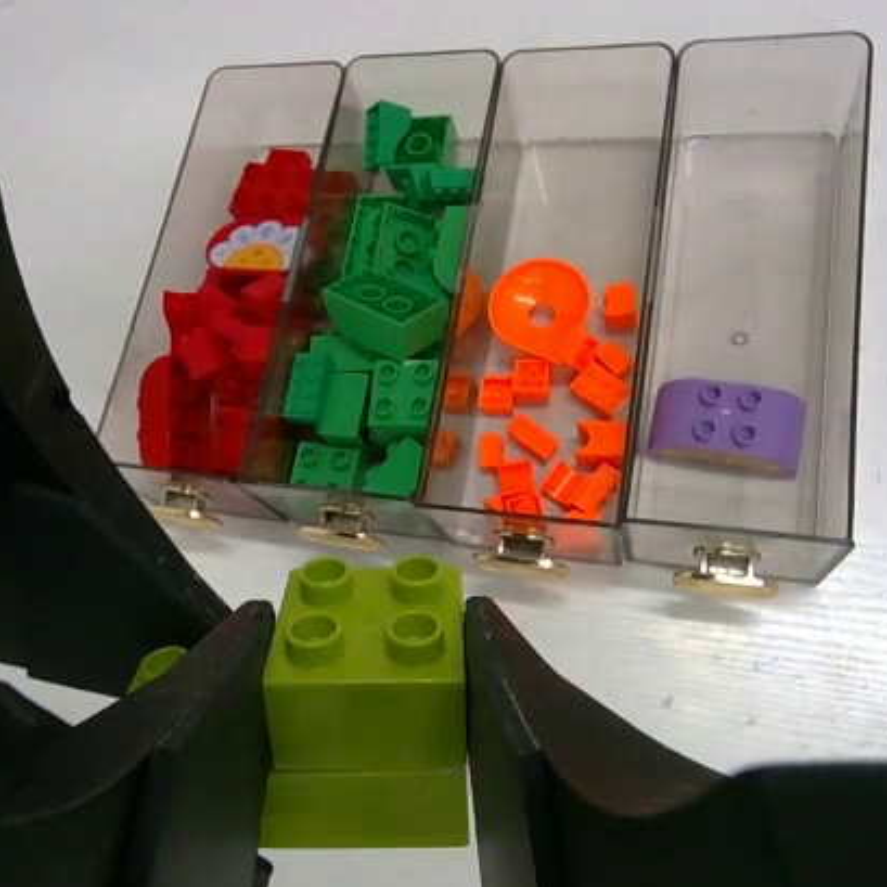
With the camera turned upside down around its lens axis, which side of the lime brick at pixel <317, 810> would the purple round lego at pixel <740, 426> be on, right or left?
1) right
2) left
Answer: 2
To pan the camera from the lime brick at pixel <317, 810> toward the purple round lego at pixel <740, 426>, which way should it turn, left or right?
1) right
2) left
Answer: 1
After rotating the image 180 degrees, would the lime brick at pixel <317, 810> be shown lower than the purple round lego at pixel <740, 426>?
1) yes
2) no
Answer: 2
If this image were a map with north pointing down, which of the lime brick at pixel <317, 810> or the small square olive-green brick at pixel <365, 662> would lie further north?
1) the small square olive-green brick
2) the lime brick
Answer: 2
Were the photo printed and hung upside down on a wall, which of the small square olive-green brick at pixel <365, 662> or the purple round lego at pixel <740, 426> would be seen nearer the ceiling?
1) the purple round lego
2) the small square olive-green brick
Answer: 2
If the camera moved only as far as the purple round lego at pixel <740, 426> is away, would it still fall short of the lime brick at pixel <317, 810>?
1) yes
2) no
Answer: 2
